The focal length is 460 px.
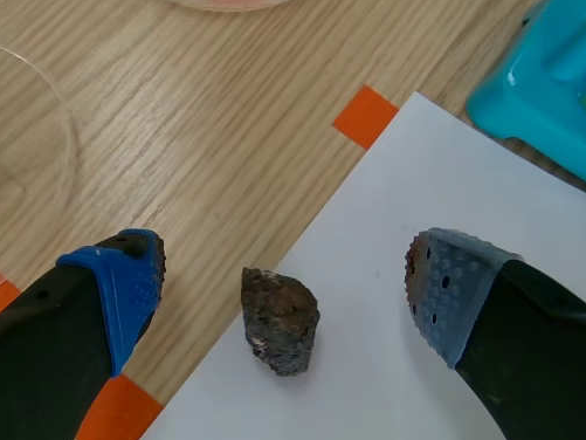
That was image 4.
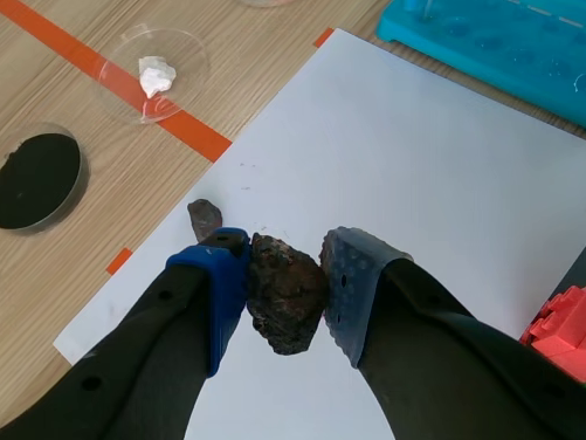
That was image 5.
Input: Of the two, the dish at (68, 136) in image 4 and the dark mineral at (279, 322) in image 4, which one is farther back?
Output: dish
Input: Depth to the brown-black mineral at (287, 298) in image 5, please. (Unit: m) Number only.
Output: 0.139
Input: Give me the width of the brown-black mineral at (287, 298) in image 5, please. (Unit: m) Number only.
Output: 0.025
